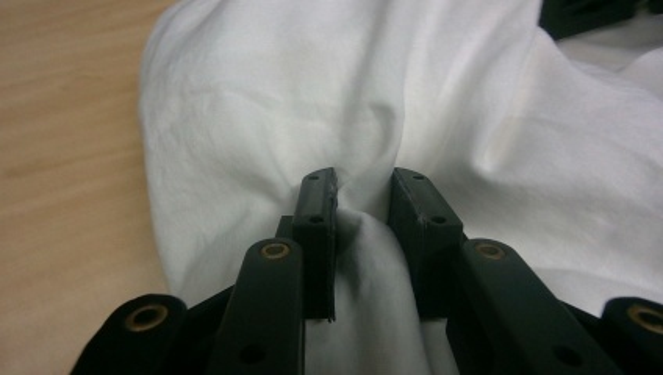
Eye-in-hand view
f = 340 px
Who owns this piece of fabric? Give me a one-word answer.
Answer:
Unknown
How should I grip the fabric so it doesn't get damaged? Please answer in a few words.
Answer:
Pinch a fold gently, without yanking.
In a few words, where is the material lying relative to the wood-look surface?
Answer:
It's on top of the surface.
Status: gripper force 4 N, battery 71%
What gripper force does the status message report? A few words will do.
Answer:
It reports 4 N.
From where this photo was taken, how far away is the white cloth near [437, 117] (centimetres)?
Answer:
13.9 cm.
